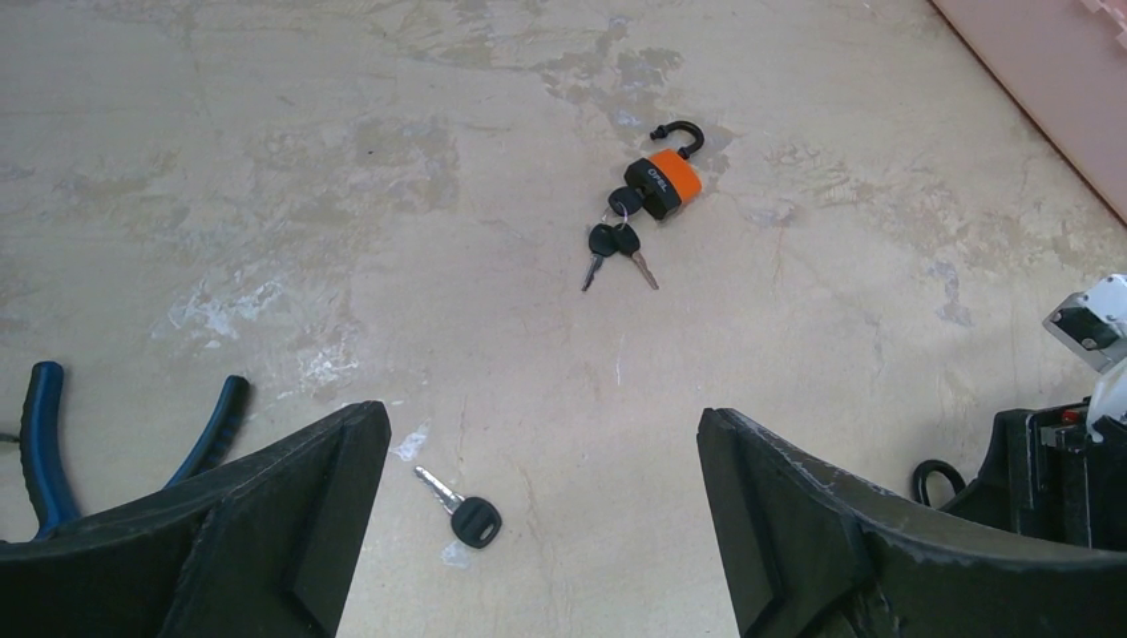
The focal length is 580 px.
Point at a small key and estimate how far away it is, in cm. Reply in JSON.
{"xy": [475, 517], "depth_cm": 34.2}
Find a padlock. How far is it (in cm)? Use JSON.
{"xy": [663, 182], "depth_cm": 41.8}
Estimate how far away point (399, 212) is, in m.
0.403
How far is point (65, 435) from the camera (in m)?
0.324
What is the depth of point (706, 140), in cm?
46.8
